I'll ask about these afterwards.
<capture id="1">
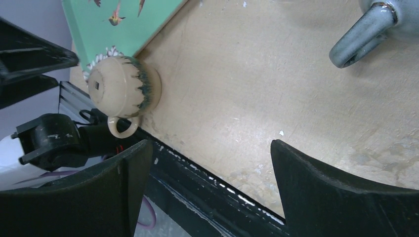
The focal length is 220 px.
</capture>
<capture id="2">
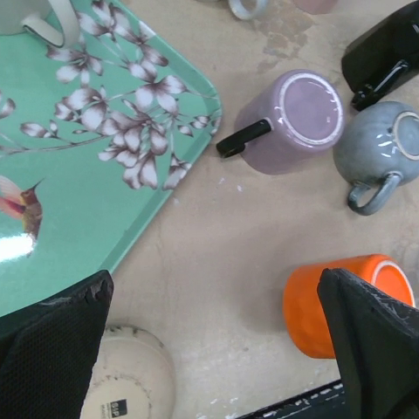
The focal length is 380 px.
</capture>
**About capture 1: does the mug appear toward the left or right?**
left

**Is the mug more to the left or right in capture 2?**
right

